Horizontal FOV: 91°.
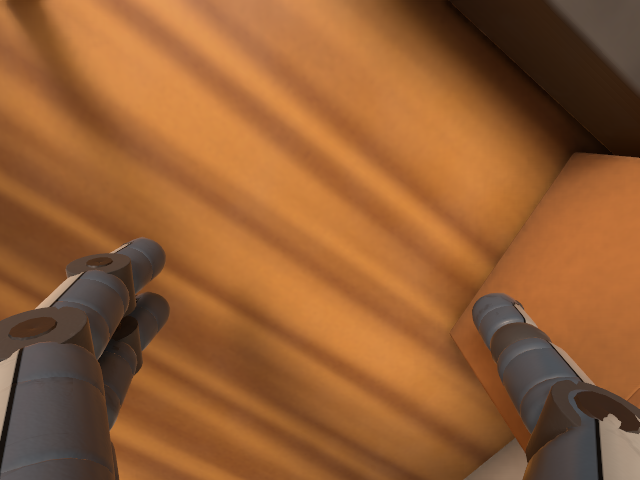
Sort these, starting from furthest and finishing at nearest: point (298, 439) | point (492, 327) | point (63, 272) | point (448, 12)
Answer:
point (298, 439)
point (63, 272)
point (448, 12)
point (492, 327)

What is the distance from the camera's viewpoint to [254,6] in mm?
139

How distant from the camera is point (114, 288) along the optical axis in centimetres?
8.7

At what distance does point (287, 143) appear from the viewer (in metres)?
0.158

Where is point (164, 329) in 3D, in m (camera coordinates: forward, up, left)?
(0.195, -0.055, 0.096)

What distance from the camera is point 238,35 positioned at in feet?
0.468

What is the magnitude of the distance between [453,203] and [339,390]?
0.461 ft

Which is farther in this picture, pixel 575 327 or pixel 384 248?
pixel 384 248

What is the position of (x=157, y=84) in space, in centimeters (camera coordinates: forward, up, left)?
(14.9, 7.4, 7.7)

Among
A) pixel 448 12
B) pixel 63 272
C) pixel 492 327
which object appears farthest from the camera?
pixel 63 272

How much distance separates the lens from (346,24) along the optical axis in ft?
0.464

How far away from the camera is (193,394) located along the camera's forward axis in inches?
8.35

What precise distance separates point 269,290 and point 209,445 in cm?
13.6

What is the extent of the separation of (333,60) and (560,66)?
0.093 m

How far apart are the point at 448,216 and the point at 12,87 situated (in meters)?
0.225

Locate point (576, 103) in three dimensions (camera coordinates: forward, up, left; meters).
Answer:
(0.139, 0.060, -0.113)

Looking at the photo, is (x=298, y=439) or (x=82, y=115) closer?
(x=82, y=115)

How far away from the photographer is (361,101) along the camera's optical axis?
0.152 metres

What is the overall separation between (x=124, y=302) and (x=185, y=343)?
123 millimetres

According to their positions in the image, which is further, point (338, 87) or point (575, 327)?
point (338, 87)

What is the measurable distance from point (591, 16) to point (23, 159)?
0.816 feet

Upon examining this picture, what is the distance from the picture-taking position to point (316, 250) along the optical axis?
17.8cm

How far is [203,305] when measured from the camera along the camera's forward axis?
7.45 inches
